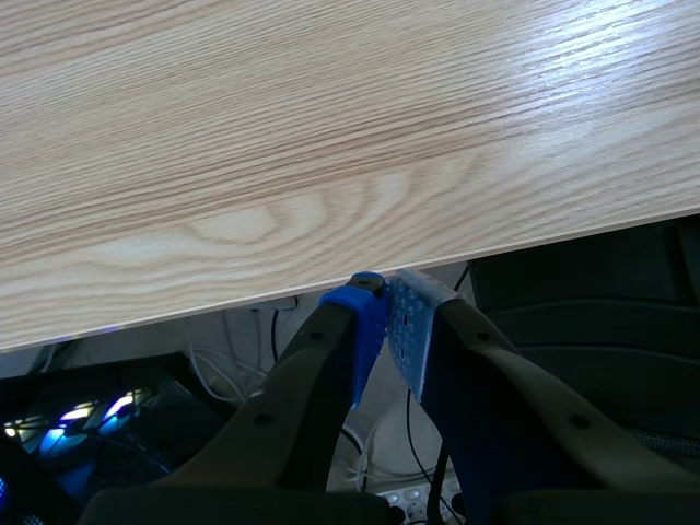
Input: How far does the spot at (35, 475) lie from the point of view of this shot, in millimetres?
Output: About 496 mm
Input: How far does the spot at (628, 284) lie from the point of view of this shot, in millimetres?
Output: About 347 mm
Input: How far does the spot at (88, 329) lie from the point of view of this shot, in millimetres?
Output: About 177 mm
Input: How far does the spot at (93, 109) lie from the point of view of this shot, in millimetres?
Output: About 186 mm
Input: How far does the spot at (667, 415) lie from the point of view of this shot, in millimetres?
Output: About 333 mm
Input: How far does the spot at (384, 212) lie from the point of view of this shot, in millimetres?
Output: About 156 mm
